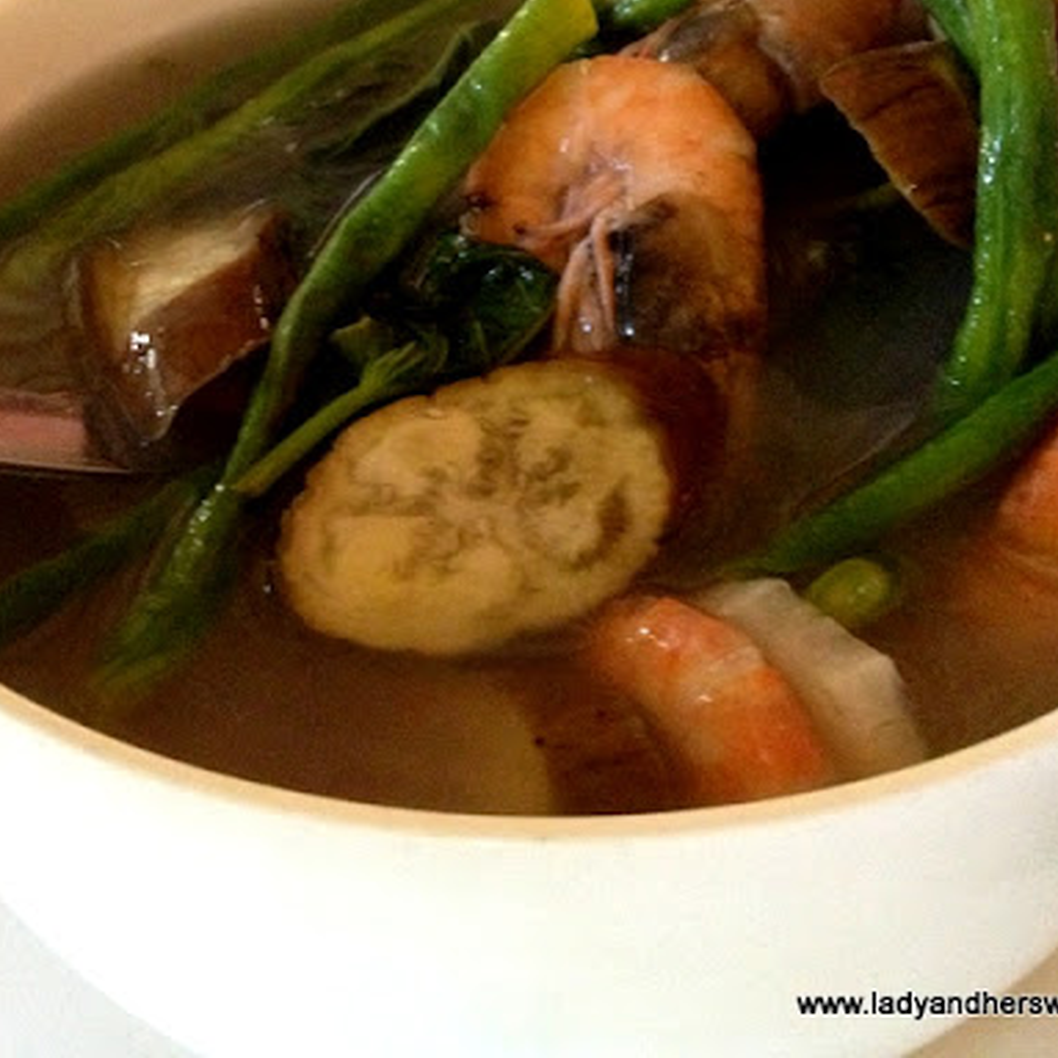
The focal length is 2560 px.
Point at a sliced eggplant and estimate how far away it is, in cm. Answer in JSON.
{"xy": [172, 319], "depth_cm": 31.5}
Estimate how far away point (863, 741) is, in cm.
27.2
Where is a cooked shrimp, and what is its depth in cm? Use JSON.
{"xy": [1053, 556], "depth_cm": 29.3}
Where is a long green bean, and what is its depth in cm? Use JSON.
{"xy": [327, 305], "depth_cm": 31.7}
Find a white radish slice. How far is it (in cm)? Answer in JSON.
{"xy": [827, 675], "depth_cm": 27.6}
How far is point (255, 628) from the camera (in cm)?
30.1
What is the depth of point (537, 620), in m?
0.292
